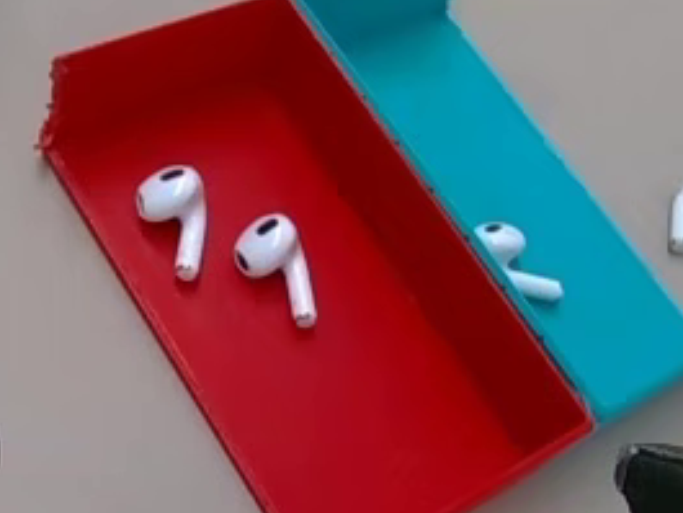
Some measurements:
What's the distance from my viewpoint to the blue tray seen at (465, 96) in centimetres? Format: JSON
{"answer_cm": 33.8}

Would the red tray seen at (426, 442) be more than 20 cm from the camera in this shot? Format: JSON
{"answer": true}

does the spot at (550, 491) sit further than 16 cm away from the lens
Format: JSON
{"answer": true}

From where the camera stands, is the spot at (269, 274) or the spot at (539, 135) closer? Format: JSON
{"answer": "spot at (269, 274)"}

How much farther from the viewer is the spot at (143, 140) than the spot at (210, 454) in centimetres? Format: JSON
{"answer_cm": 4.4}

